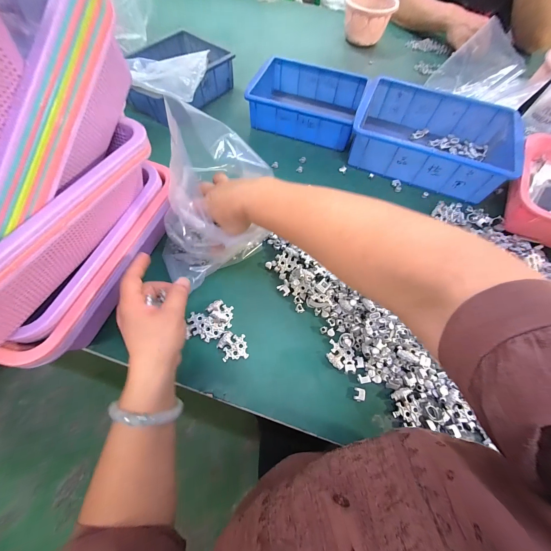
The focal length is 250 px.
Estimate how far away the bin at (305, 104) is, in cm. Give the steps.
Opposite edges: (247, 87), (355, 116)
Actual size ≈ 25.3 cm
Size in pixels = sqrt((355 - 247)^2 + (116 - 87)^2) = 112 px
Distance from the camera = focal length * actual size / size in pixels = 250 * 25.3 / 112 = 56.5 cm
